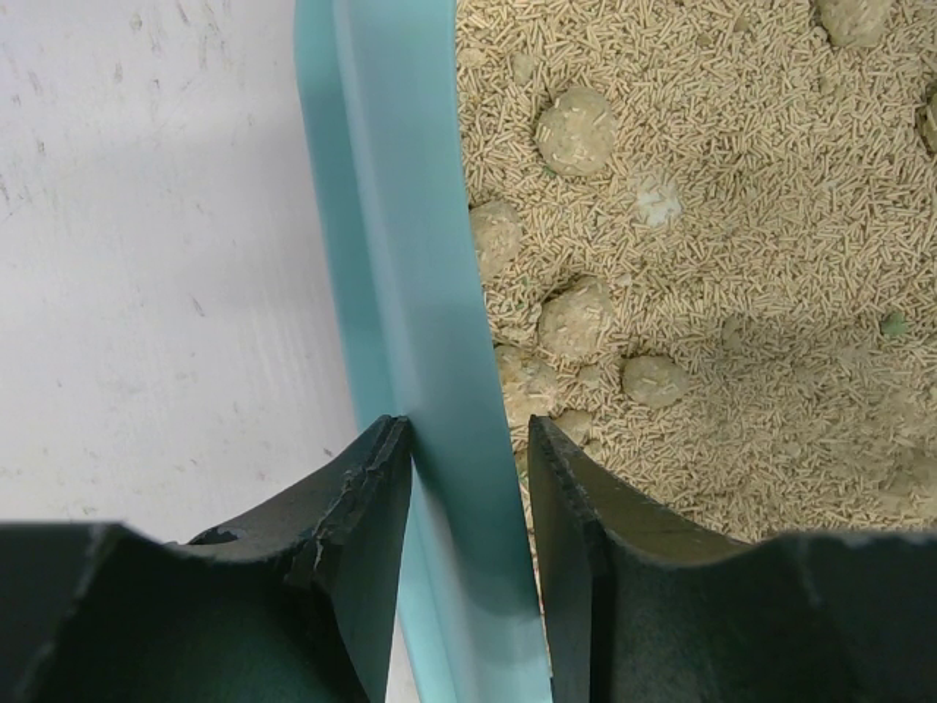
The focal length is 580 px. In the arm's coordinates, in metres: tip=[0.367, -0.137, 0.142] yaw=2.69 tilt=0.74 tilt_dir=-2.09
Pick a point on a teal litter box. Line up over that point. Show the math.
Teal litter box: at (375, 59)
Spot straight below the gripper: (469, 426)
Error right in the picture ~ -0.018 m
Error up in the picture ~ 0.077 m
Picture right, in the arm's axes = (cos(yaw), sin(yaw)) = (cos(2.69), sin(2.69)) = (-0.900, 0.436)
Picture up, in the arm's axes = (-sin(yaw), cos(yaw)) = (-0.436, -0.900)
Move = error right * picture right + error up * picture up = -0.018 * (-0.900, 0.436) + 0.077 * (-0.436, -0.900) = (-0.017, -0.077) m
Goal = tip + move = (0.367, -0.137) + (-0.017, -0.077) = (0.350, -0.214) m
Length of the move = sqrt((-0.017)**2 + (-0.077)**2) = 0.079 m
Lined up before moving (within 0.02 m)? 0.079 >= 0.02, so no
